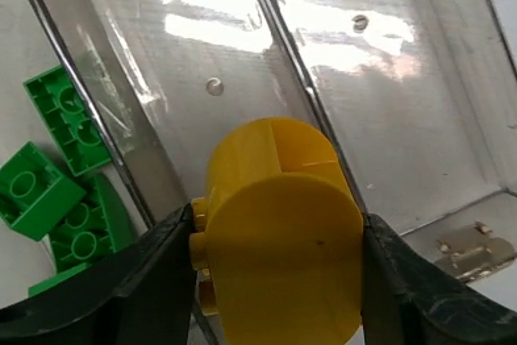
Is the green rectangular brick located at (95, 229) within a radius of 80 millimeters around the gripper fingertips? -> No
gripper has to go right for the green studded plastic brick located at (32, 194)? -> No
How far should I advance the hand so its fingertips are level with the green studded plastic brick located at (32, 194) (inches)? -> That'd be 2.1 inches.
